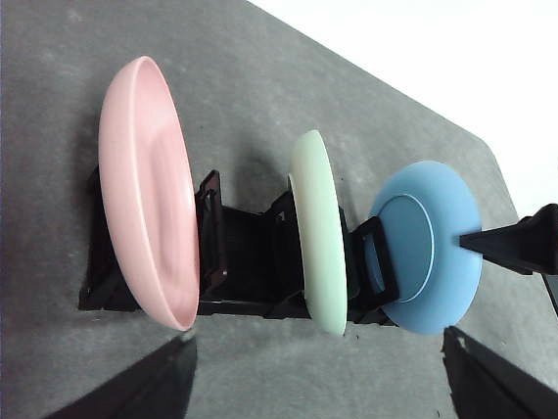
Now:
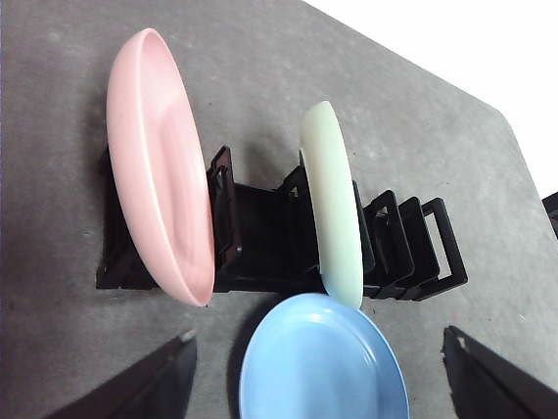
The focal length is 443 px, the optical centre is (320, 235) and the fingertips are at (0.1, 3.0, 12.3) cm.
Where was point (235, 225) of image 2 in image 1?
[221, 249]
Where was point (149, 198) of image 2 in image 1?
[137, 223]
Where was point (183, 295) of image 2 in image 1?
[166, 317]
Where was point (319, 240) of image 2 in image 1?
[304, 265]
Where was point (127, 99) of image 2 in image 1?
[120, 126]
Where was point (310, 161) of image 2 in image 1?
[298, 187]
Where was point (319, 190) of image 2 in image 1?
[306, 216]
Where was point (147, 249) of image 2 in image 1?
[131, 269]
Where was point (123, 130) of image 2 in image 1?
[114, 154]
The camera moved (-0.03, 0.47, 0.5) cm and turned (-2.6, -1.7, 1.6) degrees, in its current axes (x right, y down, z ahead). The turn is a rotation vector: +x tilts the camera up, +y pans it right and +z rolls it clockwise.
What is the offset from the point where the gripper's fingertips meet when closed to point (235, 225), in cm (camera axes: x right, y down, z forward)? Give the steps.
Match in image 1: (221, 249)
Lens distortion: small
Corrected for the turn = (221, 249) rotated by (2.6, 1.7, -1.6) degrees = (235, 231)
Shift in y = 231 - 225 = 6 px, too small to triangulate
Estimated depth ≈ 36.5 cm
Right of the camera = (x - centre x) * depth / focal length = (235 - 320) * 36.5 / 443 = -7.0 cm
Down from the camera = (y - centre y) * depth / focal length = (225 - 235) * 36.5 / 443 = -0.8 cm
Offset = (right, down, depth) - fingertips = (-7.0, -0.8, 36.5) - (0.1, 3.0, 12.3) = (-7.1, -3.8, 24.2) cm
Is that point where the fingertips would close? no
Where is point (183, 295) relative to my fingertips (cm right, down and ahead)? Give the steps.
Match in image 1: (166, 317)
Lens distortion: small
Corrected for the turn = (166, 317) rotated by (2.6, 1.7, -1.6) degrees = (184, 300)
Shift in y = 300 - 295 = 5 px, too small to triangulate
Estimated depth ≈ 28.6 cm
Right of the camera = (x - centre x) * depth / focal length = (183 - 320) * 28.6 / 443 = -8.8 cm
Down from the camera = (y - centre y) * depth / focal length = (295 - 235) * 28.6 / 443 = 3.9 cm
Offset = (right, down, depth) - fingertips = (-8.8, 3.9, 28.6) - (0.1, 3.0, 12.3) = (-8.9, 0.9, 16.3) cm
Is that point where the fingertips would close? no
